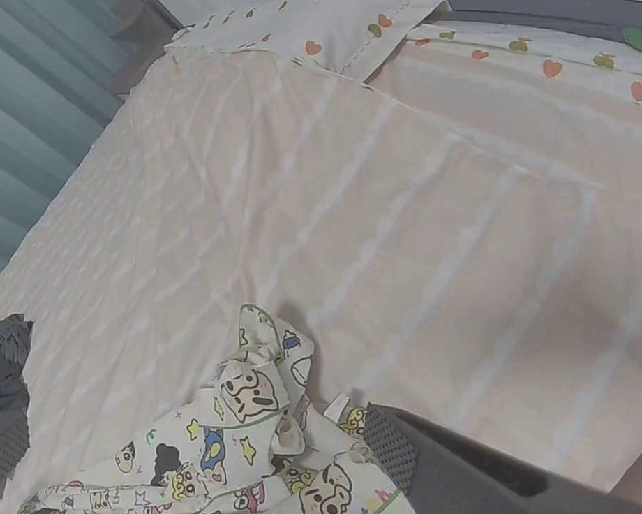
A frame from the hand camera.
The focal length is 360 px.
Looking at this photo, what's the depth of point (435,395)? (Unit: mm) 289 millimetres
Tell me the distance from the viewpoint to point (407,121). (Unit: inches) 15.4 inches
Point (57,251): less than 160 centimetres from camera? yep
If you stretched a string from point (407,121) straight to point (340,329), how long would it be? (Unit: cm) 22.8 centimetres
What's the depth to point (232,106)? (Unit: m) 0.472 metres
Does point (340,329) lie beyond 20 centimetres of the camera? yep
